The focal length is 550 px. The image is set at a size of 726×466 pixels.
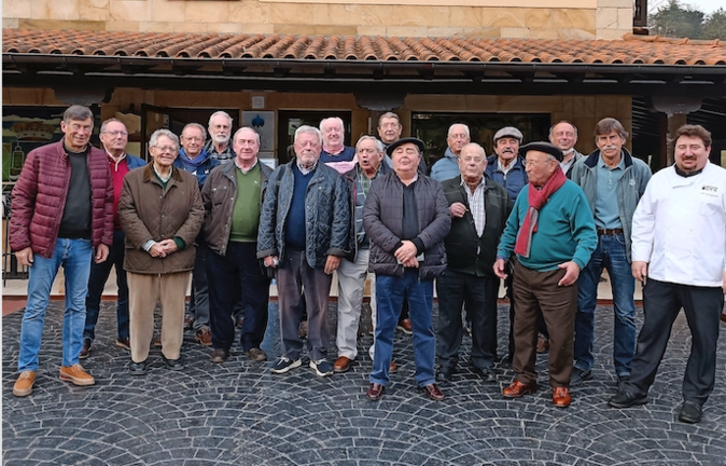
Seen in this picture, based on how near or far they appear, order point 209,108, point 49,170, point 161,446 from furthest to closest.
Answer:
point 209,108
point 49,170
point 161,446

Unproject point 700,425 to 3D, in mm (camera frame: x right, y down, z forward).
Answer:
(2197, 1251, 3551)

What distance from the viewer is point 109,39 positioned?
28.7 feet

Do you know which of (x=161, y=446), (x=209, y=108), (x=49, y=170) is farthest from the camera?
(x=209, y=108)

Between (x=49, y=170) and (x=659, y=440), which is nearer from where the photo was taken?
(x=659, y=440)

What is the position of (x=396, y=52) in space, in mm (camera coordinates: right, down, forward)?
(504, -2680, 8109)

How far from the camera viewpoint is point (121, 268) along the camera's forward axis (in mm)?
4957

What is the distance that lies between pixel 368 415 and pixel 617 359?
2.01 metres

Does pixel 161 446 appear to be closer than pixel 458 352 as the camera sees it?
Yes

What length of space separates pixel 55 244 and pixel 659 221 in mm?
4272

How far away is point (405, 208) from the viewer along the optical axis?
3957 millimetres

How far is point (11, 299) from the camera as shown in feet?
23.0

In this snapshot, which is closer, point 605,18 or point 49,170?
point 49,170

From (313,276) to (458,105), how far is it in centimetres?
612

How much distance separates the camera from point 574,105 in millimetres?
9727

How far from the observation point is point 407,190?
4.00 m

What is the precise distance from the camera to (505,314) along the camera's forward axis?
20.8ft

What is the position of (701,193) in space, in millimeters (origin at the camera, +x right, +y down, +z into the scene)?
(2182, -253, 3516)

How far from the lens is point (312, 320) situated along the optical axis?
449 cm

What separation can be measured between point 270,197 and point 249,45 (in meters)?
5.02

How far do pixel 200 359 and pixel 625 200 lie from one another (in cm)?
368

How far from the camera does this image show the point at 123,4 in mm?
10086

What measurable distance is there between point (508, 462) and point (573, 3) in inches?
381
